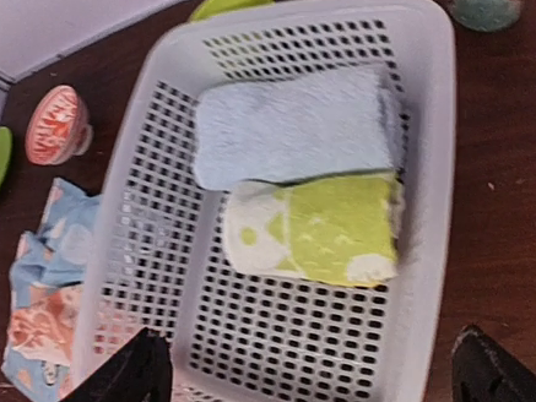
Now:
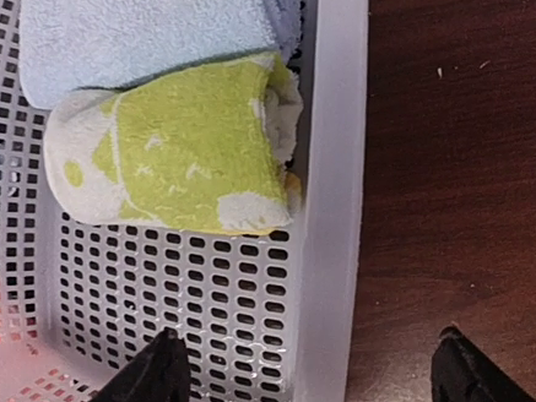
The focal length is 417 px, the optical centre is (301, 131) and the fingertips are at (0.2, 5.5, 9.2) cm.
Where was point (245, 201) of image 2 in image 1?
[370, 260]
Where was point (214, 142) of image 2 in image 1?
[356, 223]
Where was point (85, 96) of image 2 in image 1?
[254, 185]
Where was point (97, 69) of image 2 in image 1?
[268, 169]
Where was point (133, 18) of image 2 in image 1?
[300, 140]
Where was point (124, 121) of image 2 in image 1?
[294, 206]
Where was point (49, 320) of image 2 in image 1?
[181, 346]
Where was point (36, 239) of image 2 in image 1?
[184, 283]
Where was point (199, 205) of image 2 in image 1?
[336, 262]
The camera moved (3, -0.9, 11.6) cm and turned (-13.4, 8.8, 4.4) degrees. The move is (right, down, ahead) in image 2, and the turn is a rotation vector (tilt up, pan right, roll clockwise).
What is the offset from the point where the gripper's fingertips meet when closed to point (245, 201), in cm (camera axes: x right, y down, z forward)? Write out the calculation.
Same point in image 1: (370, 260)
Lens distortion: too large to triangulate
Depth: about 15.8 cm
Right of the camera = (x - centre x) * depth / focal length = (245 - 301) * 15.8 / 417 = -2.1 cm
Down from the camera = (y - centre y) * depth / focal length = (201 - 131) * 15.8 / 417 = 2.7 cm
From the fingertips = (right, down, depth) - fingertips = (-2.1, 2.7, 15.8) - (0.2, 5.5, 9.2) = (-2.3, -2.8, 6.6) cm
Between the fingers? no
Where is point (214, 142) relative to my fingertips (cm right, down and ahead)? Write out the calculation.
Same point in image 1: (356, 223)
Lens distortion: small
Corrected for the turn = (356, 223) rotated by (13.4, -8.8, -4.4) degrees = (294, 122)
Shift in x = 294 - 214 = 80 px
Pixels from centre = 294 - 301 = -7 px
Depth = (focal length * move right - pixels from centre * move ahead) / shift = (417 * 3 - (-7) * 11.6) / 80 = (1251 - (-81.2)) / 80 = 1332.2 / 80 = 16.7 cm
Right of the camera = (x - centre x) * depth / focal length = (214 - 301) * 16.7 / 417 = -3.5 cm
Down from the camera = (y - centre y) * depth / focal length = (142 - 131) * 16.7 / 417 = 0.4 cm
From the fingertips = (right, down, depth) - fingertips = (-3.5, 0.4, 16.7) - (0.2, 5.5, 9.2) = (-3.7, -5.1, 7.5) cm
Between the fingers? no
